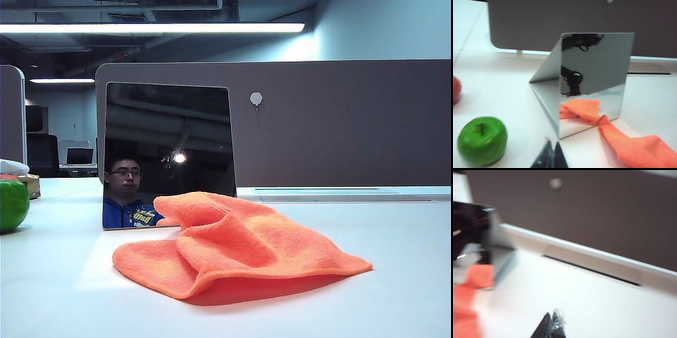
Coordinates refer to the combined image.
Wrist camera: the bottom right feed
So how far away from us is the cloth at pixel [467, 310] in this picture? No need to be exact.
Approximately 35 cm.

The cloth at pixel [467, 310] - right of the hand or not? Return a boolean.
False

